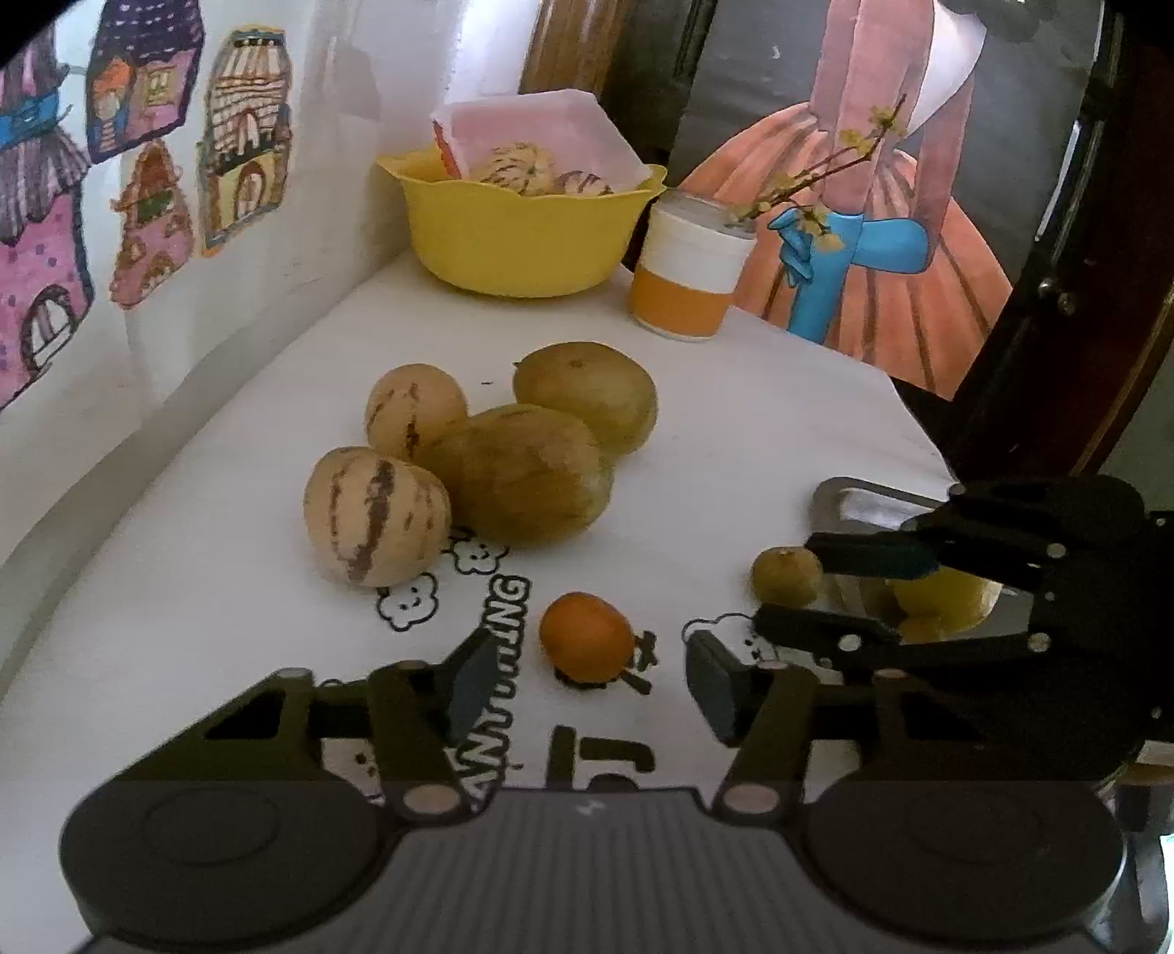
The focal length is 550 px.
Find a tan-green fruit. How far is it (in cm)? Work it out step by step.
Pixel: (593, 382)
Edges: (531, 354), (653, 426)
Size in pixels = √((653 − 531)² + (426 − 354)²) = 142 px
Physical size ≈ 6.4 cm
Depth = focal length × physical size ÷ size in pixels = 550 × 6.4 ÷ 142 = 24.8 cm
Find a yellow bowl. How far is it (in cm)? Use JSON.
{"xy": [486, 240], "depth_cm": 31.6}
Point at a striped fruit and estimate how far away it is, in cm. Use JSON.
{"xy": [376, 514], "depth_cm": 14.8}
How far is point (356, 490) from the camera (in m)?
0.148
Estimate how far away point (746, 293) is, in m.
0.713
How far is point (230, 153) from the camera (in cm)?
15.2
